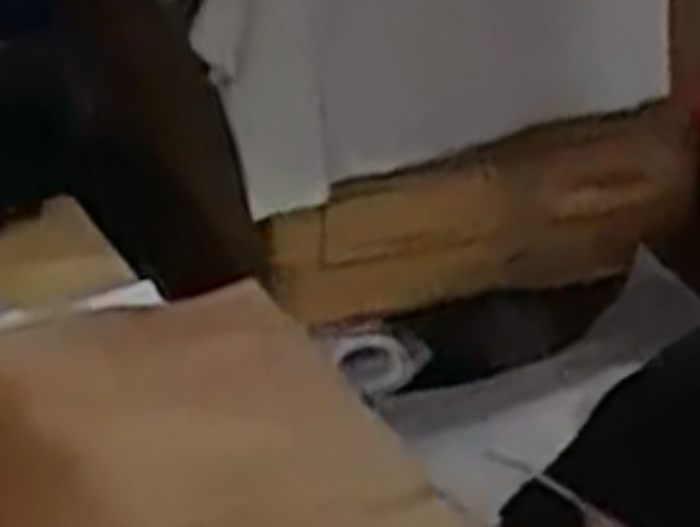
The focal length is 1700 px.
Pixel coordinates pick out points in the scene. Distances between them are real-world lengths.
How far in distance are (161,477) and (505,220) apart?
42.05 inches

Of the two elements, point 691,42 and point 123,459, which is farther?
point 691,42

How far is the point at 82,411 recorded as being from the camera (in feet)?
0.539

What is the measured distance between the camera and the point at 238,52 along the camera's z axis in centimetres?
108.5

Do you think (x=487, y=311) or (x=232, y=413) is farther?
(x=487, y=311)

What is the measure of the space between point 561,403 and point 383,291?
16.7 centimetres

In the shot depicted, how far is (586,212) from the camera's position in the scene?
4.073 feet

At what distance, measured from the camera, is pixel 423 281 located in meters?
1.216

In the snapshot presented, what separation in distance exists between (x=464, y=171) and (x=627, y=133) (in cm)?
12.7

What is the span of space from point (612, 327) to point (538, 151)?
0.134 metres

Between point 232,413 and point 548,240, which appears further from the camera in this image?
point 548,240

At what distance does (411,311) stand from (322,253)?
122mm

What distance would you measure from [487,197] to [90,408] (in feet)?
3.399

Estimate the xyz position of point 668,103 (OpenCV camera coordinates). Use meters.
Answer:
(0.229, -0.116, 1.217)

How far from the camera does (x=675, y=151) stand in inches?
49.45

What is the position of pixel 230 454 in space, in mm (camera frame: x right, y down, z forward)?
(-11, 18, 158)

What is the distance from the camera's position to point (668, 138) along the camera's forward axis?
4.060 feet

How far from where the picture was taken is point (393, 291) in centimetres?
121.7

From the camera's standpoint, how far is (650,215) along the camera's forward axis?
1270mm

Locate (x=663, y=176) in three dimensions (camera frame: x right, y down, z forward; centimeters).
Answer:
(23.1, -6.4, 124.9)

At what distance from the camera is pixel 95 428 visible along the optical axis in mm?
163
